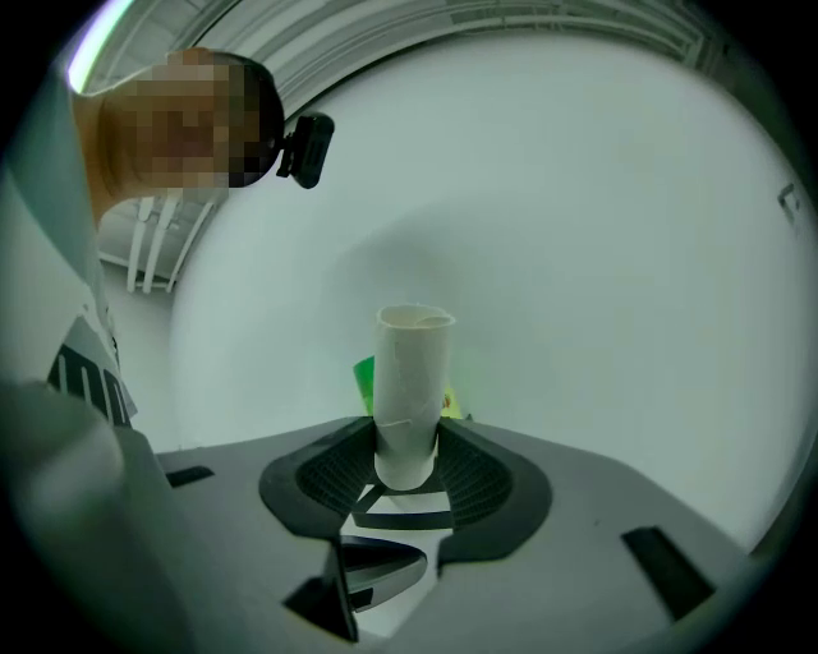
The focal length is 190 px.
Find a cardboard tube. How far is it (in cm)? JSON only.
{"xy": [410, 332], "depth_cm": 8.1}
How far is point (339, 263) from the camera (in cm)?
31.4
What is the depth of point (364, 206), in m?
0.321
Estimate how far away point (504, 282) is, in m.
0.219
